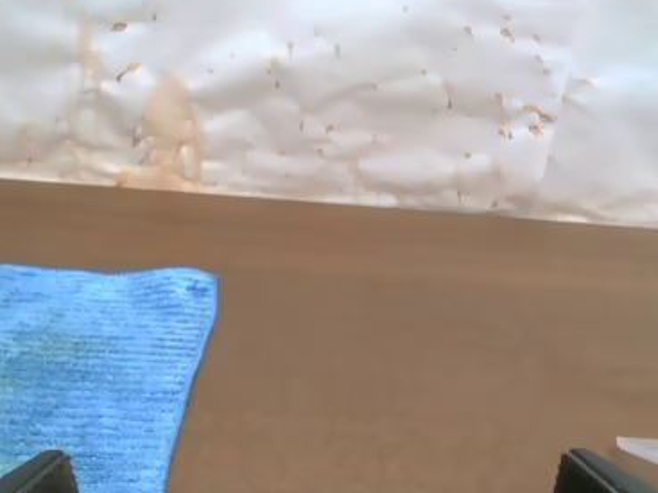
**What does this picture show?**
A ribbed blue cloth lies on a brown surface, with a crinkled white sheet marked by brown stains along the top and dark gripper tips at the bottom corners.

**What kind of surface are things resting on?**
A plain brown surface, possibly wood

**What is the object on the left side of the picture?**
A blue cloth

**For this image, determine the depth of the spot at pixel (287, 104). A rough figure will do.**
58 centimeters

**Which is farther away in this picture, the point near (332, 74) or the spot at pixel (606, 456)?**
the point near (332, 74)

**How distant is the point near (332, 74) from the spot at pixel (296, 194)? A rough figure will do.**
13 centimeters

